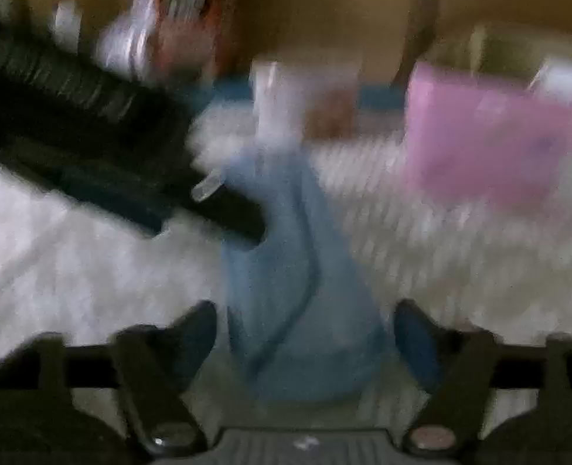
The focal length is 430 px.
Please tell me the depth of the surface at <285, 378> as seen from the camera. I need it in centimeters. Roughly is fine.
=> 12 centimeters
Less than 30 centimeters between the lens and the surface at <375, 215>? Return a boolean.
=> true
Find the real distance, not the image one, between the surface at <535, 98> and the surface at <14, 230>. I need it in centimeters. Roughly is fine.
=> 30 centimeters
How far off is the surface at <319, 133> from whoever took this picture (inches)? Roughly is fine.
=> 12 inches
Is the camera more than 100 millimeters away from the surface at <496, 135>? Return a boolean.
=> true
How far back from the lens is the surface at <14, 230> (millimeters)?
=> 233 millimeters
